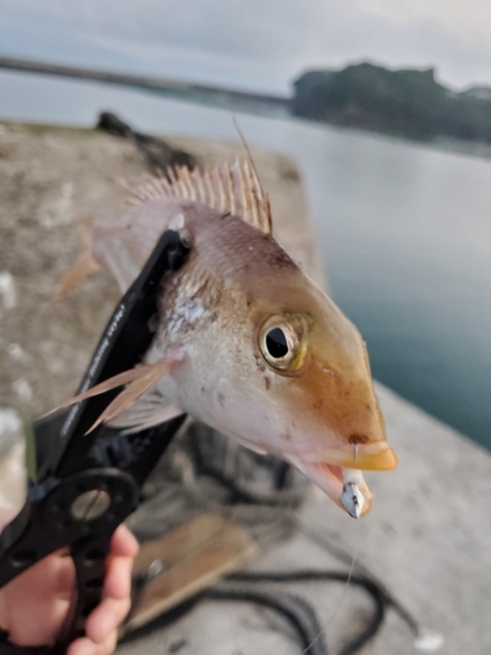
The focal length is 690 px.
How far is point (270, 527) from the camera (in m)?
0.605
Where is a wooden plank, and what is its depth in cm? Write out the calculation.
Pixel: (189, 563)
Endpoints: (125, 626), (240, 527)
Size in pixels = √((240 − 125)² + (626 − 527)²) = 152 px
Physical size ≈ 12.0 cm
Distance from the camera = focal length × physical size ÷ size in pixels = 690 × 12.0 ÷ 152 = 54.5 cm
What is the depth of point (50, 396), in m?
0.631
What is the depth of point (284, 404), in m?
0.237
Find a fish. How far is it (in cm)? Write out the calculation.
Pixel: (244, 336)
Endpoints: (136, 191), (369, 506)
Size in pixels = √((369 − 136)² + (506 − 191)²) = 392 px
Physical size ≈ 14.6 cm
Distance from the camera = focal length × physical size ÷ size in pixels = 690 × 14.6 ÷ 392 = 25.7 cm
